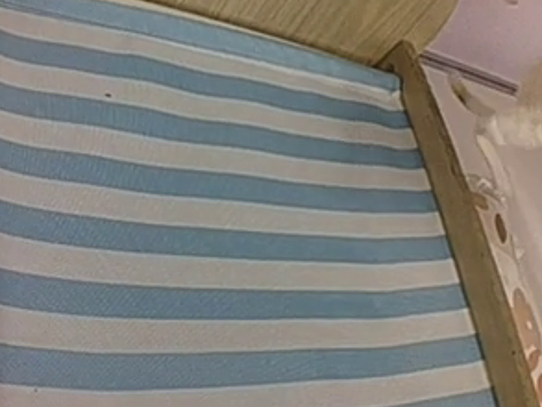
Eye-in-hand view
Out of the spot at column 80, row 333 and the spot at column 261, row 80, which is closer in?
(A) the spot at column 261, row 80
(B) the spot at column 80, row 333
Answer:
(B)
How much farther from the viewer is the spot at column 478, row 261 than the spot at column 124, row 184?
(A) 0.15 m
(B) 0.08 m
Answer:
(B)
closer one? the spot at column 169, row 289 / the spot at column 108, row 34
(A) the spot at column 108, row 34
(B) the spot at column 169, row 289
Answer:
(B)
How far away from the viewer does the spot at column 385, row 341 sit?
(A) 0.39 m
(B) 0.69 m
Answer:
(A)
